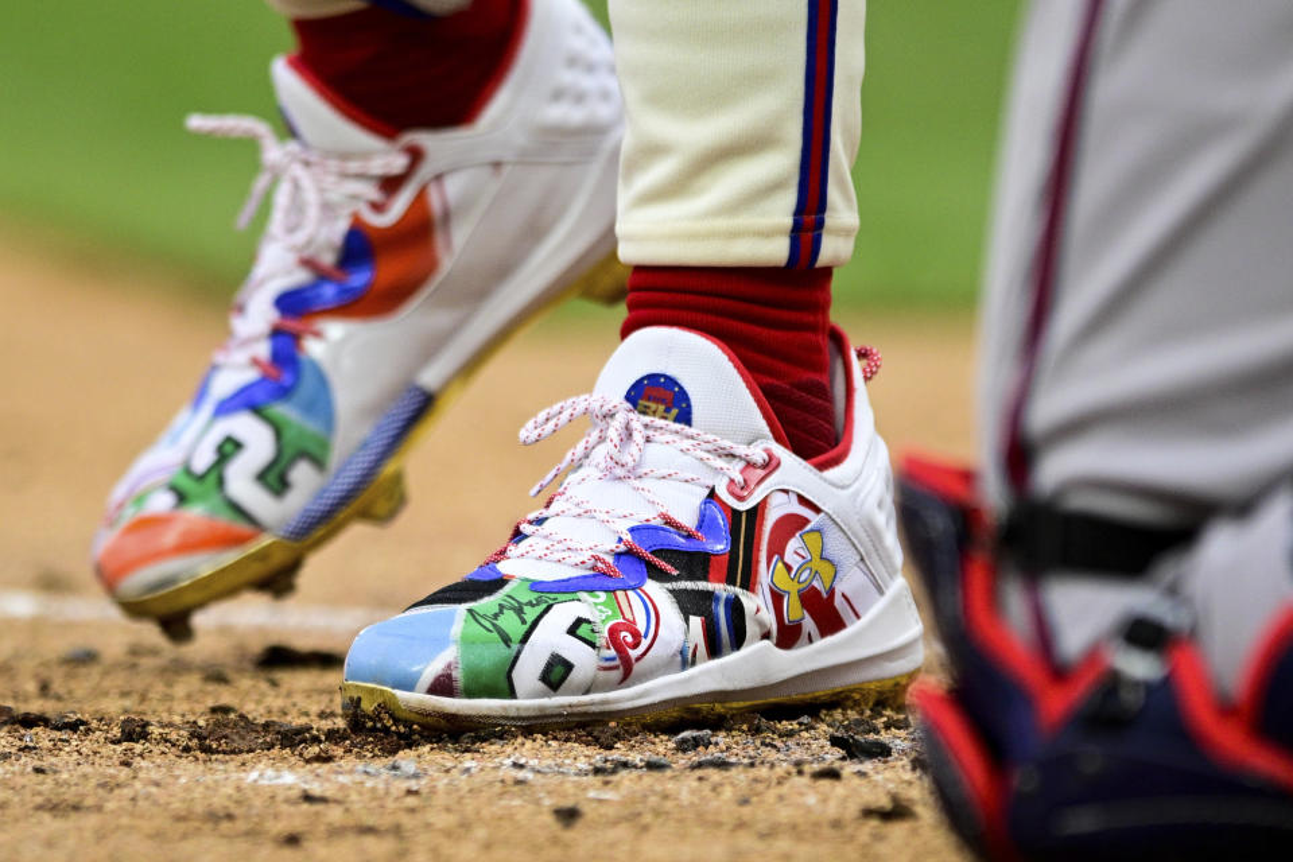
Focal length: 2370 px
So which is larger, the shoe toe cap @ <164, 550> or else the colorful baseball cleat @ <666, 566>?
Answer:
the colorful baseball cleat
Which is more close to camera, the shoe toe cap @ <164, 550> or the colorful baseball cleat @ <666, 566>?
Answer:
the colorful baseball cleat
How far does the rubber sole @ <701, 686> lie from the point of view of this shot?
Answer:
45.2in
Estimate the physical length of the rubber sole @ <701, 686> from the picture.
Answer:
11.1in
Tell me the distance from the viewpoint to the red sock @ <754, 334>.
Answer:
47.5in
